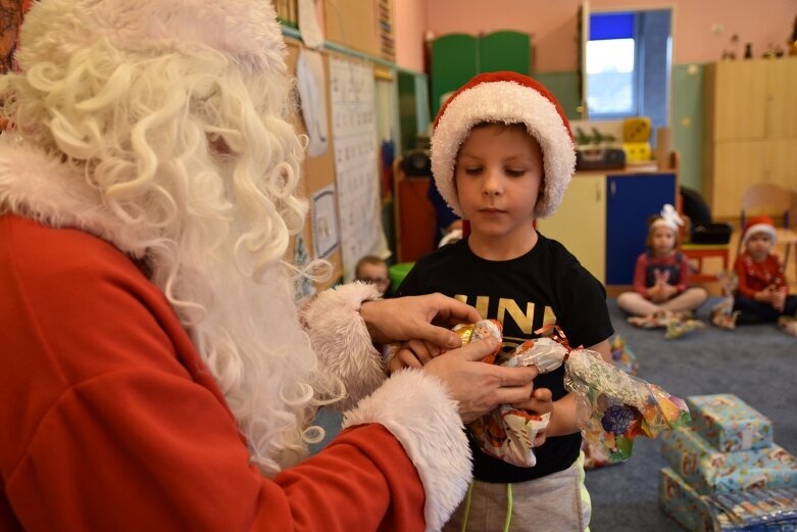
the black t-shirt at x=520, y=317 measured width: 1.3ft
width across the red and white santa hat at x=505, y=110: 0.9ft
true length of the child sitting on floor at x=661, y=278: 1.8ft
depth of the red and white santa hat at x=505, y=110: 6.1ft
